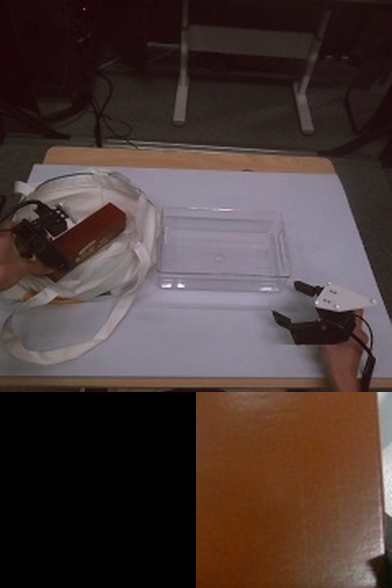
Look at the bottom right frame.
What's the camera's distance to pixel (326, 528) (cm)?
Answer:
8.6 centimetres.
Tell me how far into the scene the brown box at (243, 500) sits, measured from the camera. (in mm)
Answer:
84 millimetres.
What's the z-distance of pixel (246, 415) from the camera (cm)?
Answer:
8.7 centimetres.
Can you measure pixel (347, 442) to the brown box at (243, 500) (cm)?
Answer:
2.5 centimetres.
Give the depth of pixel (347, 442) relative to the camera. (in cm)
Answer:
9.0 centimetres.
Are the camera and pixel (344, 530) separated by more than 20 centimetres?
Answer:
No.
